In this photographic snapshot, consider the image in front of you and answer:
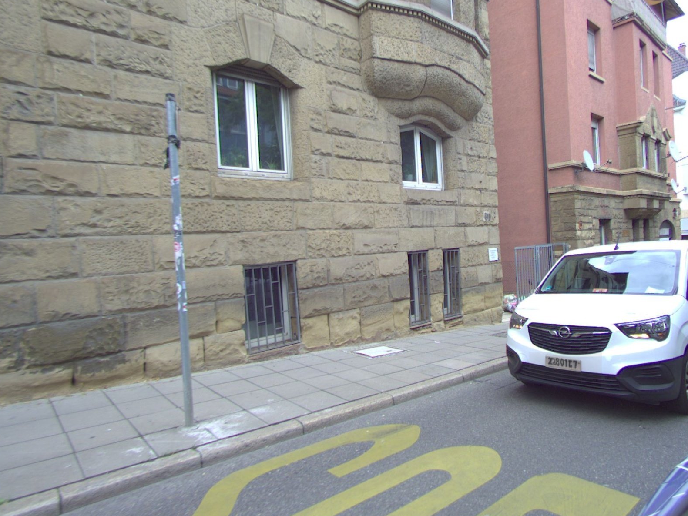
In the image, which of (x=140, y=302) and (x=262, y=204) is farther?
(x=262, y=204)

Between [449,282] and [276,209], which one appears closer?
[276,209]

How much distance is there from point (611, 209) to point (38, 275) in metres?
17.5

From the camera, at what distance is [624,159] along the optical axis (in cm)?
1715

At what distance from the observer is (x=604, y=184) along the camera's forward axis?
52.2ft

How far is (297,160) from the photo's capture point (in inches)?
285

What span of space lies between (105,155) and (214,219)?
1528 mm

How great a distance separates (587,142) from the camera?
49.5ft

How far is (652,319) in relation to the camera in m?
4.32

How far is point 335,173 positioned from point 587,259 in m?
4.23

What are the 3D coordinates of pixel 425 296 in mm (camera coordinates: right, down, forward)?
(1725, 791, 9172)

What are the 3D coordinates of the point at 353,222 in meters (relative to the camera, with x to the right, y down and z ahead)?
(0.17, -0.63, 7.77)

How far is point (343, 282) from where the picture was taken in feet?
25.1

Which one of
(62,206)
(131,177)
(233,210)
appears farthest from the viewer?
(233,210)

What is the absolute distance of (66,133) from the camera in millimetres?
4947

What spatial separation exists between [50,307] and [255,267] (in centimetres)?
286

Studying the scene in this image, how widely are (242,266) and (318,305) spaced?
59.5 inches

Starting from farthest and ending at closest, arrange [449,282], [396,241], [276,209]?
[449,282]
[396,241]
[276,209]

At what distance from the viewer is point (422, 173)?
37.1 feet

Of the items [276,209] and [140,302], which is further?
[276,209]

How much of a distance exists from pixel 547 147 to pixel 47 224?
48.1ft

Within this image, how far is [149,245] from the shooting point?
5528 millimetres

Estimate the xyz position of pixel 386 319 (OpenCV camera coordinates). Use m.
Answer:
(0.82, 1.14, 8.27)
